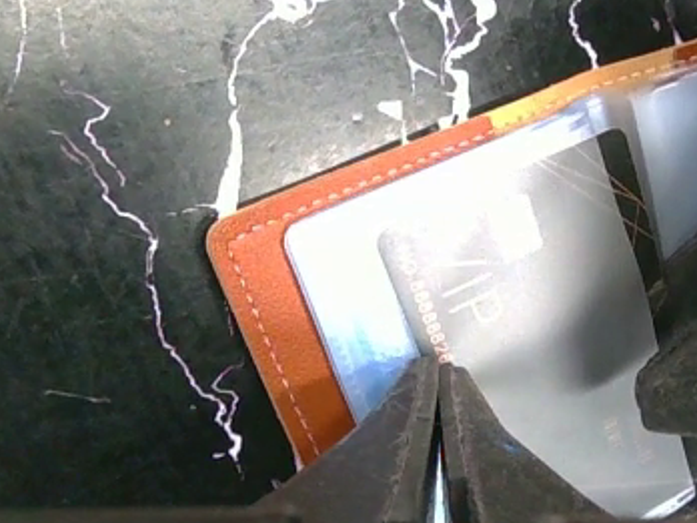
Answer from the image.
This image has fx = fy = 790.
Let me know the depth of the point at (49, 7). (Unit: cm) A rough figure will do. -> Approximately 13 cm
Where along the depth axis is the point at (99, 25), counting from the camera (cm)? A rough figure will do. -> Approximately 13 cm
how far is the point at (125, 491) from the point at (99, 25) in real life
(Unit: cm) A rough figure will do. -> Approximately 8 cm
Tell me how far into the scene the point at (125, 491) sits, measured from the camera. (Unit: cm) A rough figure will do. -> Approximately 14 cm
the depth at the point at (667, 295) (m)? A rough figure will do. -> Approximately 0.16 m
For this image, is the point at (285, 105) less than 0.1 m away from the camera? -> No
